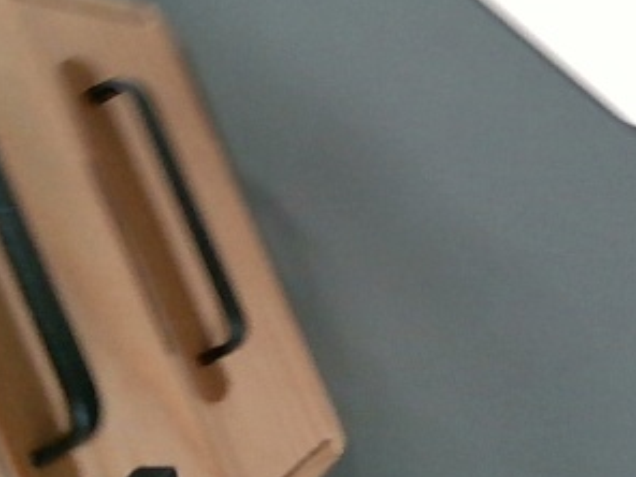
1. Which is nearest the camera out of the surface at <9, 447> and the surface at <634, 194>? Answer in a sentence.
That would be the surface at <9, 447>.
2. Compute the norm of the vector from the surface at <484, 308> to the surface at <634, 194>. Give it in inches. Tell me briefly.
roughly 4.9 in
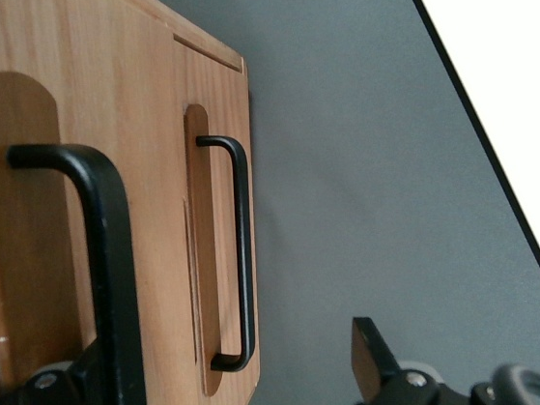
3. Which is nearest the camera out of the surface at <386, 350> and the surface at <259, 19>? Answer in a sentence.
That would be the surface at <386, 350>.
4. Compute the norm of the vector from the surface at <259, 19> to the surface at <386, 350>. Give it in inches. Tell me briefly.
roughly 12.8 in
